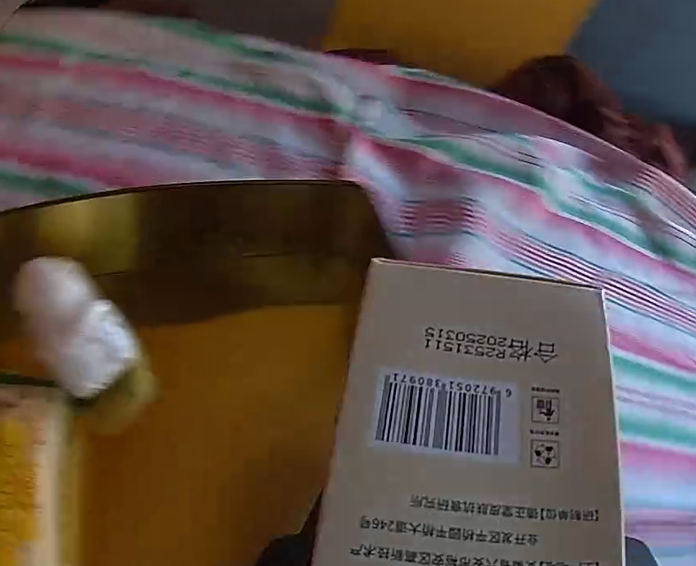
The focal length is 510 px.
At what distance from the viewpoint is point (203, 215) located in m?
0.236

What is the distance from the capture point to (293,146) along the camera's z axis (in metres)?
0.319

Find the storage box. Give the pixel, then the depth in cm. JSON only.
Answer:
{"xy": [270, 213], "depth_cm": 24.7}

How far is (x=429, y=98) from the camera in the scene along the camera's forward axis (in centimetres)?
43.4

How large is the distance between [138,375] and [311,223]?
0.368 feet

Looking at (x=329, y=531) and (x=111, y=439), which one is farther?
(x=111, y=439)

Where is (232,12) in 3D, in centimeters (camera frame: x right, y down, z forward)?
(-22.2, -47.4, 78.2)

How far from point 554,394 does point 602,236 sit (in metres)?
0.332

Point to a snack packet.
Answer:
[7, 508]

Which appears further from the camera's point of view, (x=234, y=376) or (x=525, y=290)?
(x=234, y=376)

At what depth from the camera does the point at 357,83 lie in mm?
386

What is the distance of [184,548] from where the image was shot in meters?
0.173

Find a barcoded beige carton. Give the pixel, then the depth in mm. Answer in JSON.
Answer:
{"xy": [475, 508], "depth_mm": 73}

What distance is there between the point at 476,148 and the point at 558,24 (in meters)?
0.572

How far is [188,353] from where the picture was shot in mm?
222

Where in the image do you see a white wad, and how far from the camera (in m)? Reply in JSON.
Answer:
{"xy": [73, 332], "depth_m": 0.183}

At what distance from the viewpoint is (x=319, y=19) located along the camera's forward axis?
78.3cm

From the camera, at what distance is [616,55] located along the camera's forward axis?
0.747 meters

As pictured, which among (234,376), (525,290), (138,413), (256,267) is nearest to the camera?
(525,290)

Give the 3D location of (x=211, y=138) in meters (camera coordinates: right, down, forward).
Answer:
(-0.089, -0.093, 0.308)

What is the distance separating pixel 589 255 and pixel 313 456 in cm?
25.9
